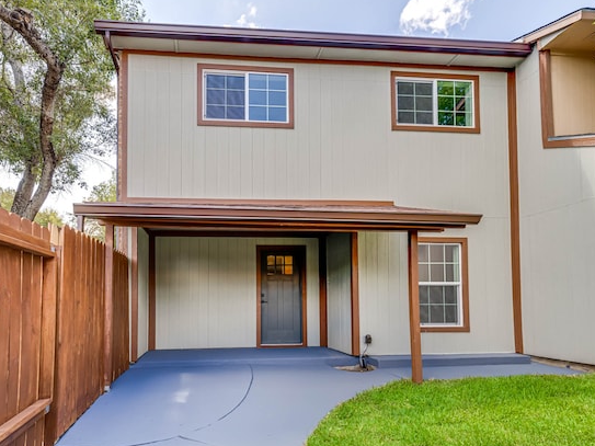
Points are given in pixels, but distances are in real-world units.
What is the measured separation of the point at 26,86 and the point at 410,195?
1201 centimetres

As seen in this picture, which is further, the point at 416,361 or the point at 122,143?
the point at 122,143

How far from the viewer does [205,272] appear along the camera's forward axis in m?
9.15

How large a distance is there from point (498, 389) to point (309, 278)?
4.33m

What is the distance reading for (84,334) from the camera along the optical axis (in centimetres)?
485

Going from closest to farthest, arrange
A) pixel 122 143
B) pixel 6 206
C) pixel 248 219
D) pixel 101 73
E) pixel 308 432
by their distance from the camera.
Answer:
pixel 308 432
pixel 248 219
pixel 122 143
pixel 101 73
pixel 6 206

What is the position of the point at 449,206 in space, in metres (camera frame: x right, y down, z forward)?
(2.54, -0.27, 8.26)

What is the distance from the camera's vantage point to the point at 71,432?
4277mm

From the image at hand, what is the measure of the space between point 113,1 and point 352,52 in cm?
977

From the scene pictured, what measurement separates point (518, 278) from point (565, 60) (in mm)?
3673

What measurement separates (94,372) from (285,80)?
517 centimetres

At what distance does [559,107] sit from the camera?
7.98 meters

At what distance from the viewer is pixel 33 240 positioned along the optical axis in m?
3.44

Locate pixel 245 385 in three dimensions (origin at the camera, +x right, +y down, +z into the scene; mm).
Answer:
(-638, 2014, 6233)

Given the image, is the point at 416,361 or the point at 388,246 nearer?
the point at 416,361

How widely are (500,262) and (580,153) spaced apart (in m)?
2.14

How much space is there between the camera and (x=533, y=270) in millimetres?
7990

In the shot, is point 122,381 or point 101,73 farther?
point 101,73

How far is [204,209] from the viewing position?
593 centimetres

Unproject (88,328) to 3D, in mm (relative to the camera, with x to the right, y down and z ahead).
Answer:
(-2060, 1036, 4982)

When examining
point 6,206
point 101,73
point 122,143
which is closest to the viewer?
point 122,143

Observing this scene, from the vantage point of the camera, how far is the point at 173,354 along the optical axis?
825 cm

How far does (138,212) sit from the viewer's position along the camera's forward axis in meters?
5.80
